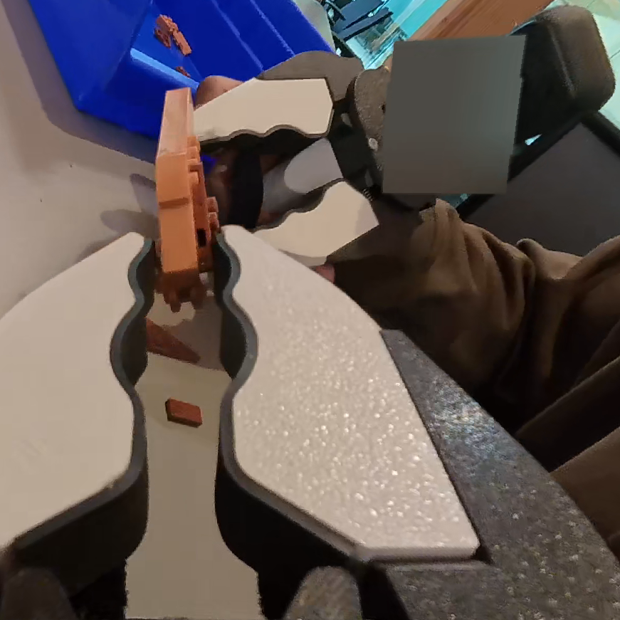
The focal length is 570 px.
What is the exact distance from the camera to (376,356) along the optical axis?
0.09 metres

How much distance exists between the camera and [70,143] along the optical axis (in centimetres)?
28.1

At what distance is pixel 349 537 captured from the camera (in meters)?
0.07

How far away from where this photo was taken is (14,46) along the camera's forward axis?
29.6 centimetres

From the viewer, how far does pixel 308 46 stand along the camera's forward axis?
0.46 m

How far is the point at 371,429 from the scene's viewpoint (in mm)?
82

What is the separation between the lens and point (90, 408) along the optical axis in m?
0.08

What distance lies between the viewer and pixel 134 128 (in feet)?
1.10

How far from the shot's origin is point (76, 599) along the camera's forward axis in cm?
14.9

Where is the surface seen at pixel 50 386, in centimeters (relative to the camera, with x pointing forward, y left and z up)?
(7.9, 3.8, -1.1)
